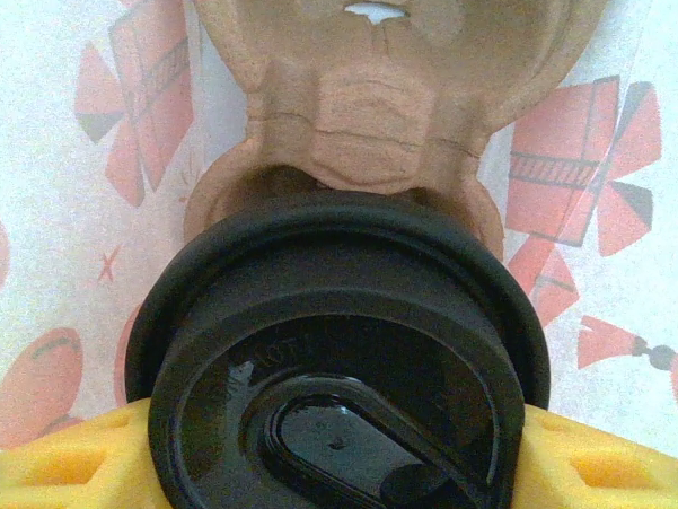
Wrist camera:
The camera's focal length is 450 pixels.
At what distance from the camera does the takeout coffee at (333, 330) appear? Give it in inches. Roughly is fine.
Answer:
Approximately 3 inches.
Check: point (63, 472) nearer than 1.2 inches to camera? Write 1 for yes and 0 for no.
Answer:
0
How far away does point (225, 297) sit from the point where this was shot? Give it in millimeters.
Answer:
Approximately 74 millimeters.
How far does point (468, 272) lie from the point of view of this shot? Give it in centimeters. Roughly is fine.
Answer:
Approximately 9 centimeters.
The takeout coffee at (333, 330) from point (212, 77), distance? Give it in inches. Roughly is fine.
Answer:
Approximately 5 inches.
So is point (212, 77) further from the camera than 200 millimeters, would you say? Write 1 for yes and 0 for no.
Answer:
0
